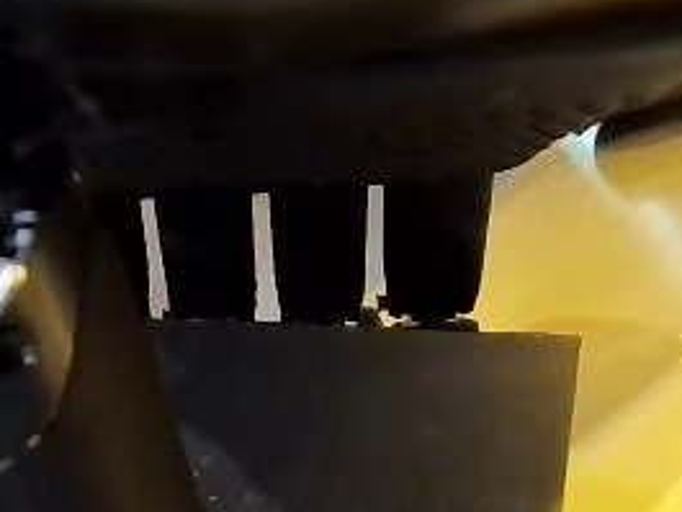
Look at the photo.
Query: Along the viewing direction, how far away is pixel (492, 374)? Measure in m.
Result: 0.106
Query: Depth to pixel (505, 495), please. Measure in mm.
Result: 107
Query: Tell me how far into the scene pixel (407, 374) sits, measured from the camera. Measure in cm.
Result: 9.8
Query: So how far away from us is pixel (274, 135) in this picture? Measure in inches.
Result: 2.5
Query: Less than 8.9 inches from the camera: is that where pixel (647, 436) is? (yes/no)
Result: yes
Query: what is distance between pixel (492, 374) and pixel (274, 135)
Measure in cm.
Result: 5.5
